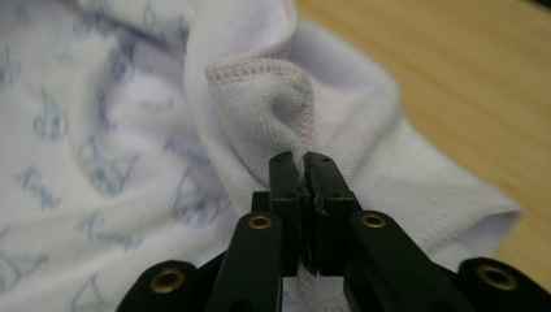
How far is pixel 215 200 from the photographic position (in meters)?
0.153

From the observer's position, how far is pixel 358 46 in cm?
20.3

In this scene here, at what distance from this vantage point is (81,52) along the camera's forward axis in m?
0.186

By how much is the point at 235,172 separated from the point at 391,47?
0.154 metres

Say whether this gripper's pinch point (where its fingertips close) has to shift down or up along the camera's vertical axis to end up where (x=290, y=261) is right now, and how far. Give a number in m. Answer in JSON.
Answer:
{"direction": "down", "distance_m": 0.023}

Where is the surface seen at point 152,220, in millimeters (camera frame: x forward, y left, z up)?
(136, 59, -31)

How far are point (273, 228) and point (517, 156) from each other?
0.593 ft

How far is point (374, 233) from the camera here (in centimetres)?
6.7

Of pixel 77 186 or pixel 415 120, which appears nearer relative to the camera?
pixel 77 186

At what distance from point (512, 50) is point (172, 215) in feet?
0.885

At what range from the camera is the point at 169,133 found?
0.549 ft

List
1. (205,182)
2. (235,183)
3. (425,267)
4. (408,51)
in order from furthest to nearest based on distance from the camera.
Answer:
(408,51), (205,182), (235,183), (425,267)

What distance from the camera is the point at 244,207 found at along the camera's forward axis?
0.437 ft

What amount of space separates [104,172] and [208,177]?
2.19 inches

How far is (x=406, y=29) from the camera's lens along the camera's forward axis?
21.6cm

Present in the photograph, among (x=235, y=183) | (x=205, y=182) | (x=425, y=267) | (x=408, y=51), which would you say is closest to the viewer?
(x=425, y=267)

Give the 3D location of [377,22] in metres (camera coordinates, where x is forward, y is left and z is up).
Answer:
(0.217, -0.079, 0.103)

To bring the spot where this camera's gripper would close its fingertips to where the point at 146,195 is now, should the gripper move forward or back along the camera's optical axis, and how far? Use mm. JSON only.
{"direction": "forward", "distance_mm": 32}

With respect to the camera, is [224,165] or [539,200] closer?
[224,165]

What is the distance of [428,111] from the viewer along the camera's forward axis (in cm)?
18.1

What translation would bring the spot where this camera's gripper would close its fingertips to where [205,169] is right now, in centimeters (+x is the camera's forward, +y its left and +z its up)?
(4.8, 4.8, -0.1)

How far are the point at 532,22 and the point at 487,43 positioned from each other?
56 millimetres

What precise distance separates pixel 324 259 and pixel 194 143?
0.112 m

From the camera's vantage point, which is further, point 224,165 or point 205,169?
point 205,169

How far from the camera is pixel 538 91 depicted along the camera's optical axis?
19.8cm

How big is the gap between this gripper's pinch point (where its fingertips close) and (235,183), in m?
0.034

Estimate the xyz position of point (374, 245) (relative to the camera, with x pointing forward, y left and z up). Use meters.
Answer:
(0.063, -0.022, -0.020)
